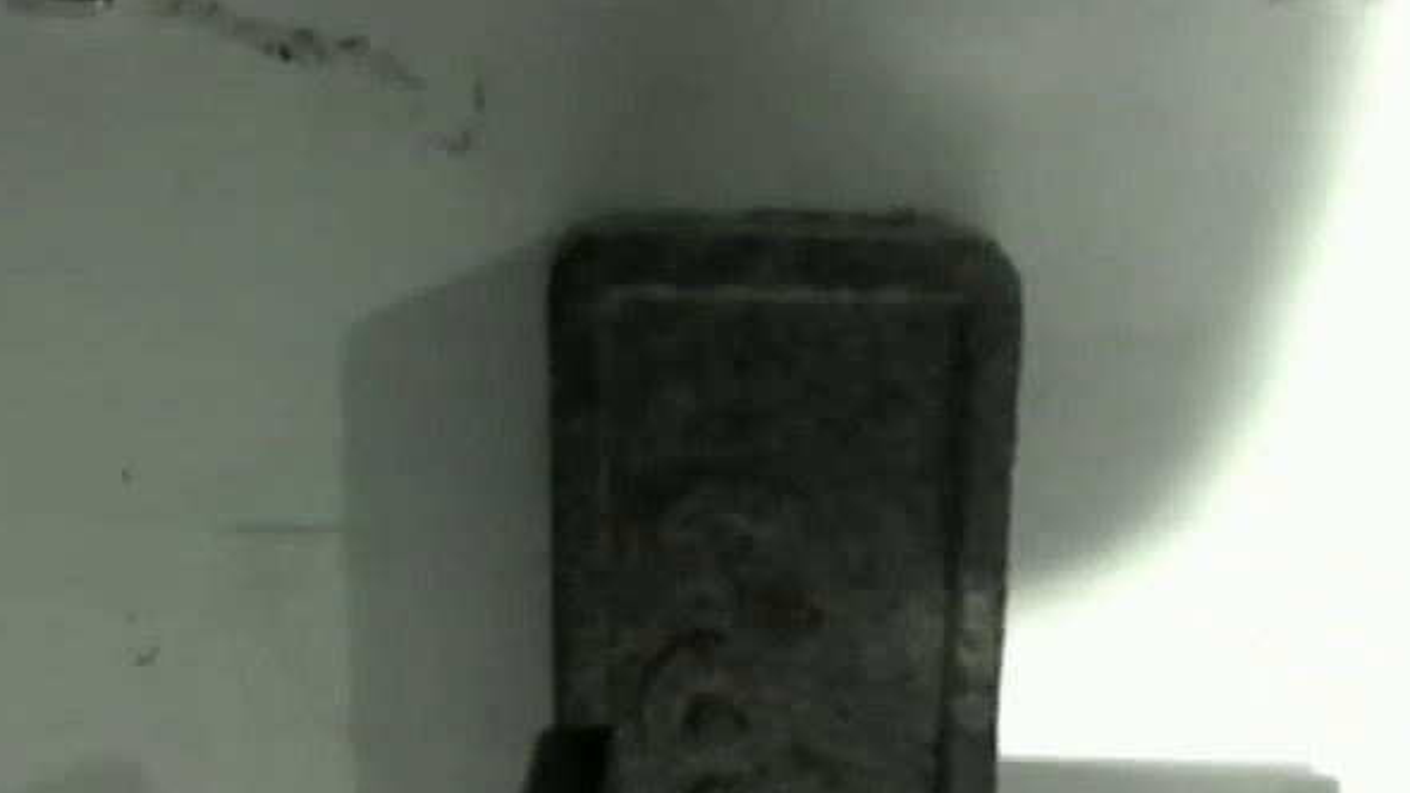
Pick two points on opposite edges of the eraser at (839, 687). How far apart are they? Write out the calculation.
True size: about 4.8 cm
Opposite edges: (555, 687), (1000, 687)
Size in the image = 1000 - 555 = 445 px
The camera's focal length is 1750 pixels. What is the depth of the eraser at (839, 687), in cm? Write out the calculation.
Distance = focal length * true size / size in the image = 1750 * 4.8 / 445 = 18.9 cm
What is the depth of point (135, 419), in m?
0.21
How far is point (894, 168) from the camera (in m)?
0.20
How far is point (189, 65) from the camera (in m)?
0.20
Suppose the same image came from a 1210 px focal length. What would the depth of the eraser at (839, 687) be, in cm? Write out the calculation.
Distance = focal length * true size / size in the image = 1210 * 4.8 / 445 = 13.1 cm
